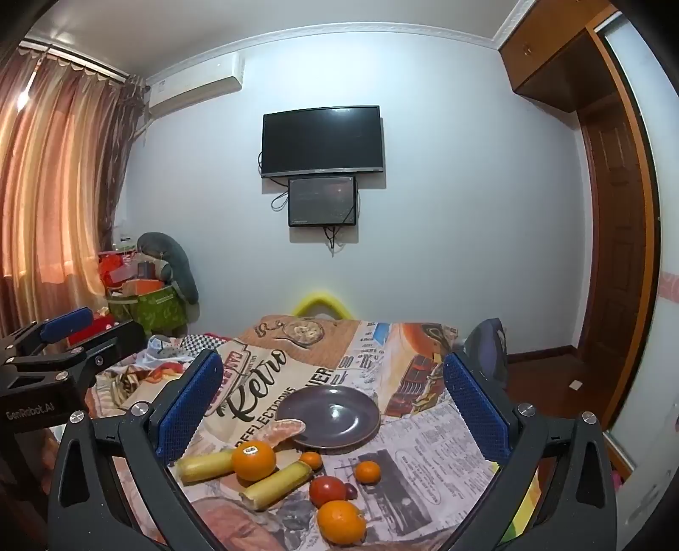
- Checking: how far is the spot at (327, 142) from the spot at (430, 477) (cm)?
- 155 cm
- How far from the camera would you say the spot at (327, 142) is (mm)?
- 1370 mm
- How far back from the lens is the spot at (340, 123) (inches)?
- 53 in
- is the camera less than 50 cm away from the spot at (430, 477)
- yep
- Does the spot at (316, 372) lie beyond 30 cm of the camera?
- yep
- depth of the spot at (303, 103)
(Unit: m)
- 1.41 m
